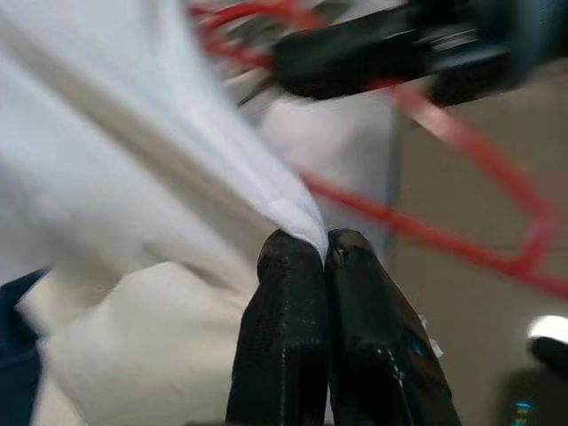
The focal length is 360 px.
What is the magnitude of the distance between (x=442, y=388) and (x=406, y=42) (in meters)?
0.14

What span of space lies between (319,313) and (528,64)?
14.8cm

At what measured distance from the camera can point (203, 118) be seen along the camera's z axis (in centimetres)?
9.6

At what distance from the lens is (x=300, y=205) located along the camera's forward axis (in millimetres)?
88

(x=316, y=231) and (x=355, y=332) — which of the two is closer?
(x=355, y=332)

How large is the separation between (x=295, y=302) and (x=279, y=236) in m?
0.02

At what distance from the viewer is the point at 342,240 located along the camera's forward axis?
80mm

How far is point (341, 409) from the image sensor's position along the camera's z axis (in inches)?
2.48

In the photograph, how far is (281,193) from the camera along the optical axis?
0.292 ft

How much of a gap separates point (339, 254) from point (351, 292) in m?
0.01

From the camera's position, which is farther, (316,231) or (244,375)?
(316,231)

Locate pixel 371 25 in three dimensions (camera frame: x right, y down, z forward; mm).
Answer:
(38, -84, 158)

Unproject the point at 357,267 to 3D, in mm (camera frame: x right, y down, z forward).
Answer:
(14, 10, 71)

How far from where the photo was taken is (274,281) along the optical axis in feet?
0.23

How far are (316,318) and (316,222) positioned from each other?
0.03 m

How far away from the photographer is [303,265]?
0.07m

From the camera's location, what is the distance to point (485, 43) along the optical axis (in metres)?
0.14

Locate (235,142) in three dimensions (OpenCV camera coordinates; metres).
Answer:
(-0.013, -0.019, 0.092)

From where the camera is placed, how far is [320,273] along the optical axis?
74 mm

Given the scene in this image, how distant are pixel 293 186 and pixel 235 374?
1.83 inches

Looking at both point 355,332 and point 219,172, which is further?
point 219,172
